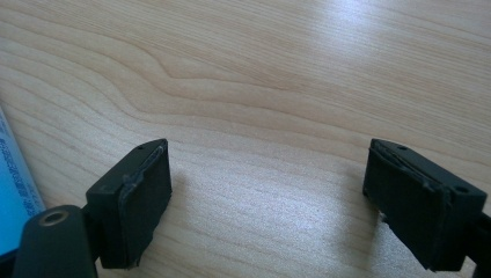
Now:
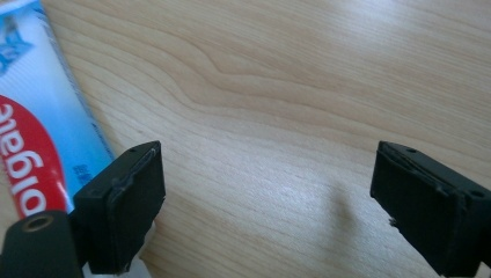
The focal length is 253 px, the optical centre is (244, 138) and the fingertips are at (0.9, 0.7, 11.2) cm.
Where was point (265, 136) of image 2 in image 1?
[220, 145]
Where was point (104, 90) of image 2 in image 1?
[33, 102]
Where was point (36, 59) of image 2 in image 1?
out of view
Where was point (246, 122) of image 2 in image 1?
[197, 130]
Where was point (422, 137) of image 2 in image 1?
[395, 137]
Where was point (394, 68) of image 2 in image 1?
[361, 66]
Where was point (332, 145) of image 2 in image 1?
[297, 151]
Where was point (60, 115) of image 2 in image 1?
out of view
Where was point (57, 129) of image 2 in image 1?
out of view
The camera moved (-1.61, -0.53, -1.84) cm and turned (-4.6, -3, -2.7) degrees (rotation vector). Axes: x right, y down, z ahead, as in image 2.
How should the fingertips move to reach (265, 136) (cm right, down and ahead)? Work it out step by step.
Same point in image 1: (220, 145)
Lens distortion: small
With the camera's turn undone = (220, 145) rotated by (4.6, 3, 2.7) degrees = (233, 124)
Disparity in x = 233 - 265 = -32 px
Pixels from centre = 233 - 244 = -11 px
Depth = (focal length * move right - pixels from centre * move ahead) / disparity = (253 * (-1.61) - (-11) * (-1.84)) / (-32) = (-407.33 - 20.24) / (-32) = -427.57 / (-32) = 13.4 cm
Right of the camera = (x - centre x) * depth / focal length = (265 - 244) * 13.4 / 253 = 1.1 cm
Down from the camera = (y - centre y) * depth / focal length = (136 - 138) * 13.4 / 253 = -0.1 cm
Offset = (right, down, depth) - fingertips = (1.1, -0.1, 13.4) - (0.9, 0.7, 11.2) = (0.2, -0.8, 2.2) cm
Between the fingers? no
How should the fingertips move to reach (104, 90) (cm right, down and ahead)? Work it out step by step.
Same point in image 1: (33, 102)
Lens distortion: small
With the camera's turn undone = (33, 102) rotated by (4.6, 3, 2.7) degrees = (54, 73)
Disparity in x = 54 - 104 = -50 px
Pixels from centre = 54 - 244 = -190 px
Depth = (focal length * move right - pixels from centre * move ahead) / disparity = (253 * (-1.61) - (-190) * (-1.84)) / (-50) = (-407.33 - 349.6) / (-50) = -756.93 / (-50) = 15.1 cm
Right of the camera = (x - centre x) * depth / focal length = (104 - 244) * 15.1 / 253 = -8.4 cm
Down from the camera = (y - centre y) * depth / focal length = (90 - 138) * 15.1 / 253 = -2.9 cm
Offset = (right, down, depth) - fingertips = (-8.4, -2.9, 15.1) - (0.9, 0.7, 11.2) = (-9.3, -3.6, 3.9) cm
Between the fingers? no
